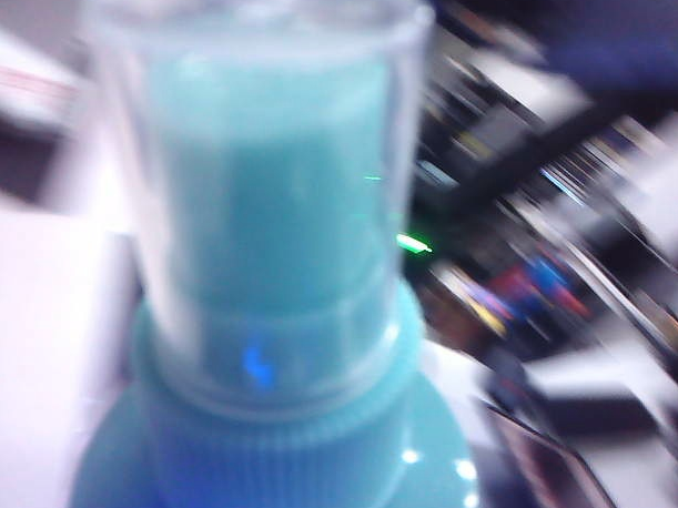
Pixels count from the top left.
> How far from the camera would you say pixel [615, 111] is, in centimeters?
Approximately 38.9 centimeters.
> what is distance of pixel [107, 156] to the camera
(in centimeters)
Approximately 39.7 centimeters.
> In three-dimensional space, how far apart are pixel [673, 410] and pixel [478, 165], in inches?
It comes to 22.7 inches.
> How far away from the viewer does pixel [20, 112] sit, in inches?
About 13.3 inches from the camera.
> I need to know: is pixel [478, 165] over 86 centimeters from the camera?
No.
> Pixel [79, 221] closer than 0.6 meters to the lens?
Yes.
